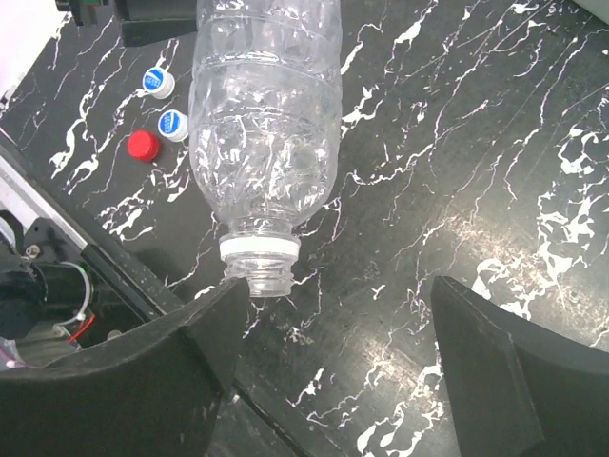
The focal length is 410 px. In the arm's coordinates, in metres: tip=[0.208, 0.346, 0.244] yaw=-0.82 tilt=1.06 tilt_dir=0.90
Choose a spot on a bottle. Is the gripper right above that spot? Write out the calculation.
Bottle: at (266, 64)
Going straight down, the gripper lands at: (406, 295)
Error right in the picture ~ -0.029 m
Error up in the picture ~ 0.090 m
Picture right, in the arm's axes = (cos(yaw), sin(yaw)) = (cos(-0.82), sin(-0.82)) = (0.682, -0.731)
Picture up, in the arm's axes = (-sin(yaw), cos(yaw)) = (0.731, 0.682)
Move = error right * picture right + error up * picture up = -0.029 * (0.682, -0.731) + 0.090 * (0.731, 0.682) = (0.046, 0.083) m
Goal = tip + move = (0.208, 0.346) + (0.046, 0.083) = (0.254, 0.429) m
Distance to move = sqrt(0.046**2 + 0.083**2) = 0.095 m
Lined up (within 0.02 m)? 0.095 >= 0.02, so no
